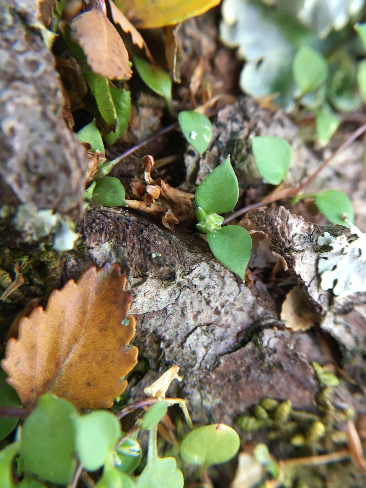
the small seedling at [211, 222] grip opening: 6 mm.
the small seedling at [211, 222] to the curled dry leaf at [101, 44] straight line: 24 mm.
